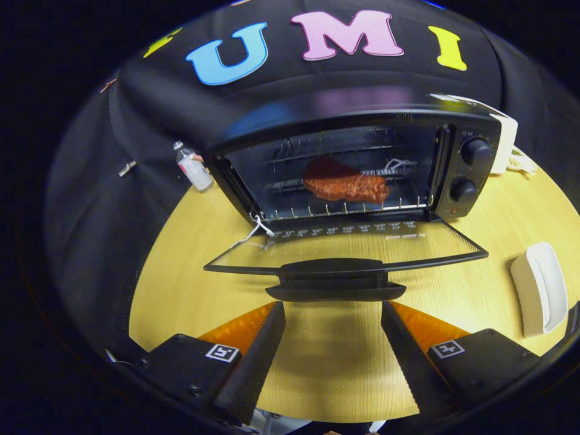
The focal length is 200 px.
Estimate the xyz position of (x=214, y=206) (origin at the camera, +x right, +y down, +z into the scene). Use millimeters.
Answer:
(-194, -32, 482)

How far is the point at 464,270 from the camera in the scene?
6.61 inches

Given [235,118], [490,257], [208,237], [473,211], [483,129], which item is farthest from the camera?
[235,118]

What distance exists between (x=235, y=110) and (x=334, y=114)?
65.2cm

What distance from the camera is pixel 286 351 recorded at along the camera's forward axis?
18.9 cm

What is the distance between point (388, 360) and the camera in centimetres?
13.6

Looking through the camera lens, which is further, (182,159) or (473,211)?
(182,159)

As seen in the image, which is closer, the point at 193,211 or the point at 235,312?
the point at 235,312

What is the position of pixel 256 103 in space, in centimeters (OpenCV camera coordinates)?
(-14.9, -47.8, 61.2)

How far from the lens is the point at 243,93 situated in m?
0.578

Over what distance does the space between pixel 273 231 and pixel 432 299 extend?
0.802ft

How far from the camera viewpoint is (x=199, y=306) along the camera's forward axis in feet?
0.952

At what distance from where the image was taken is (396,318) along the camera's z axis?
0.322 ft

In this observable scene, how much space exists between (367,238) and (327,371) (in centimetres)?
21.1

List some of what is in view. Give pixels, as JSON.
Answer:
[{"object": "boxy black toaster oven", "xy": [353, 164]}, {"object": "white dish", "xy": [538, 287]}, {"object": "glass door", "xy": [353, 245]}]

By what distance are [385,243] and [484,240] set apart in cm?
15.9

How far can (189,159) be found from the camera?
45.9 cm

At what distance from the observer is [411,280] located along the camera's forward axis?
0.195m
